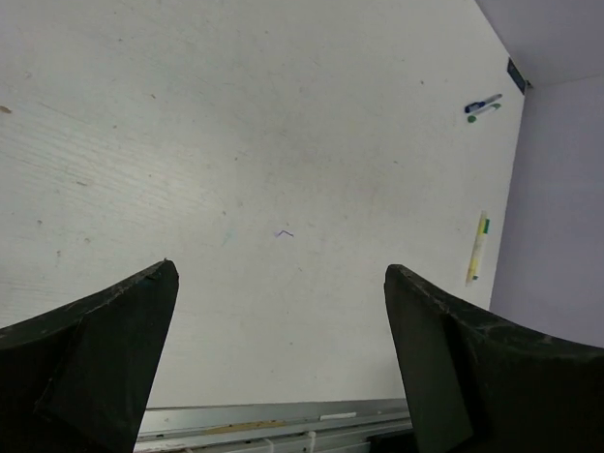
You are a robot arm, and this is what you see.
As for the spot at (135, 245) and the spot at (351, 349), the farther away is the spot at (351, 349).
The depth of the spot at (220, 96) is 36.2 centimetres.
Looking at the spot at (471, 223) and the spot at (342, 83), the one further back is the spot at (471, 223).
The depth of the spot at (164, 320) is 13.7 centimetres.
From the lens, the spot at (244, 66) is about 37.8 centimetres away.
